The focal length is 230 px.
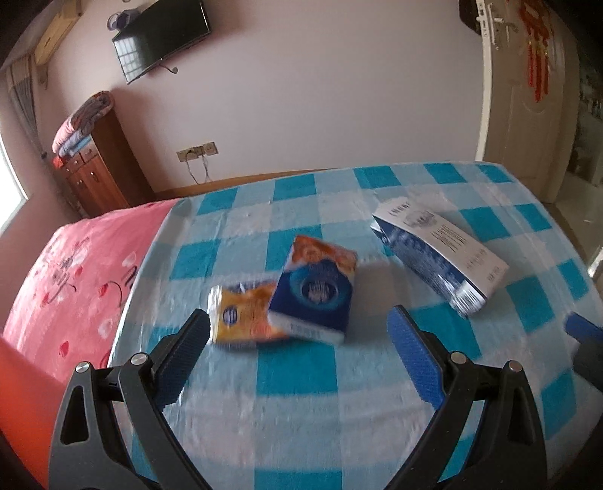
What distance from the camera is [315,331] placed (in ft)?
0.46

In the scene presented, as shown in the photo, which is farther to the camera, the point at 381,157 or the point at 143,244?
the point at 381,157

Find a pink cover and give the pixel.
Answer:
(75, 271)

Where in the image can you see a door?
(528,94)

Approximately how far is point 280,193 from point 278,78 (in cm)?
107.9

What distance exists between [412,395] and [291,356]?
0.294ft

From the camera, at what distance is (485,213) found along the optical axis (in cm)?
21.2

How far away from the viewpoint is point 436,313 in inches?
5.96

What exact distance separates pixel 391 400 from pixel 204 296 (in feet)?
0.58

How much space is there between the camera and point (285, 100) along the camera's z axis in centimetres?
108.1

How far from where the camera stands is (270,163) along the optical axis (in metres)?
1.40

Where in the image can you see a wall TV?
[162, 41]

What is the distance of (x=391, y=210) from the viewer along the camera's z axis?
8.00 inches

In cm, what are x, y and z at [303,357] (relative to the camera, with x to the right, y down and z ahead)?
(0.4, 7.8, 15.0)

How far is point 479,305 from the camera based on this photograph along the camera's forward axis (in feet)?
0.40

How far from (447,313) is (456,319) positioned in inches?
0.40

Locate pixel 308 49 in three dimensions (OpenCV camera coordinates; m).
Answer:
(0.050, -0.987, 0.848)

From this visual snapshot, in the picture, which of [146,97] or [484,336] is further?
[146,97]

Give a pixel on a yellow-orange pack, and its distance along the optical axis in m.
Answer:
[243, 314], 0.168 m

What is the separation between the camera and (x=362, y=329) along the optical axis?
157 millimetres

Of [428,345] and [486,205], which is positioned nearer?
[428,345]

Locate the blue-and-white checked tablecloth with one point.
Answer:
(294, 381)

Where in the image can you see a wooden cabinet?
(94, 173)
